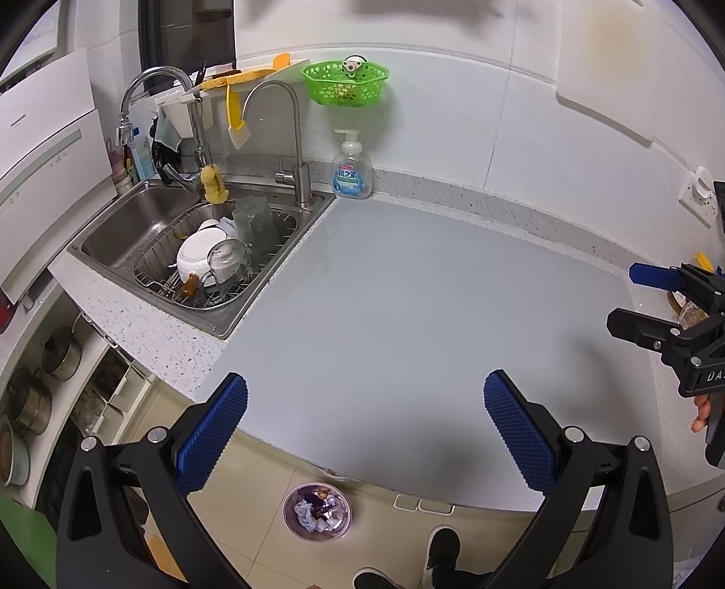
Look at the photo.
<question>What's the camera's distance to the floor bin at (289, 523) in inches? Round it. Number only.</question>
<answer>27</answer>
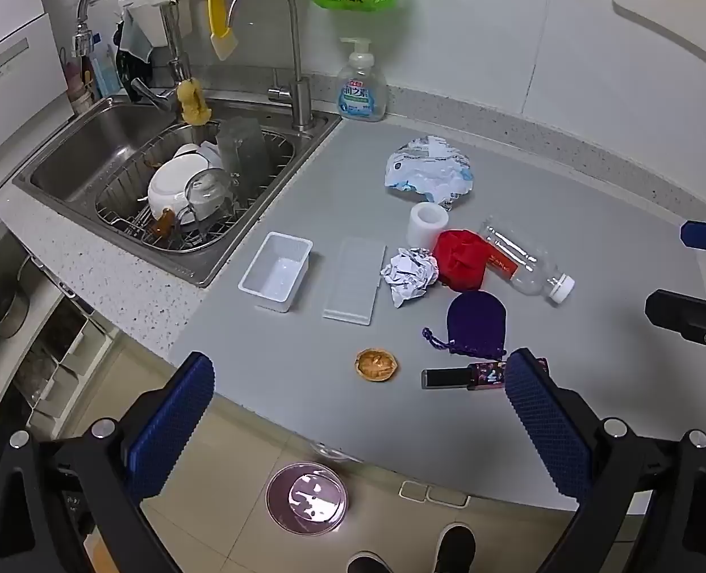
<question>What's the camera's distance to the pink bin at (307, 498) in inches? Round it. Number only.</question>
<answer>35</answer>
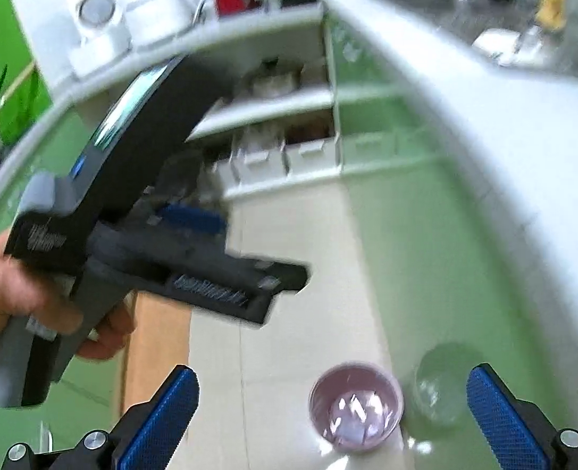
<question>What's the camera's distance to the bin at (355, 406) in inches? Round it. Number only.</question>
<answer>29</answer>
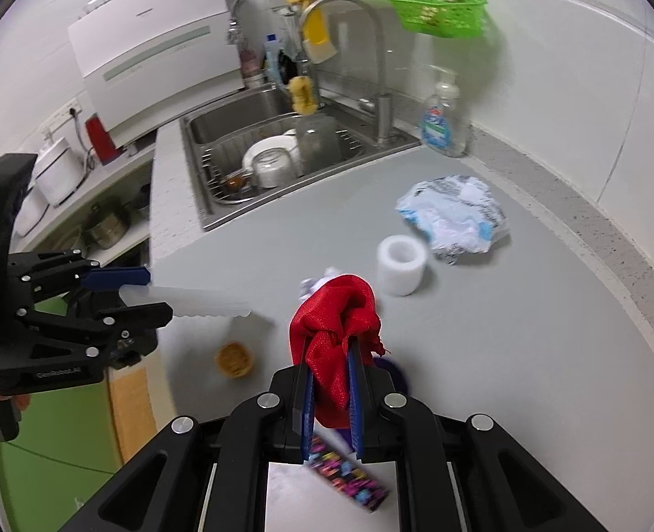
<question>What's the camera's distance to the spot at pixel (461, 118) in inches? Round it. Number only.</question>
<answer>15</answer>
